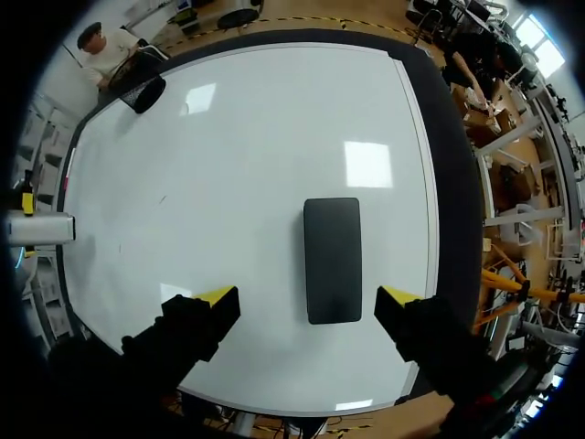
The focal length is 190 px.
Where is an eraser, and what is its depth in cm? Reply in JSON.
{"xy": [334, 261], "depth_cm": 15.3}
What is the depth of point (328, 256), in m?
0.153
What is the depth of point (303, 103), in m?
0.208
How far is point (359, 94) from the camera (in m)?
0.209
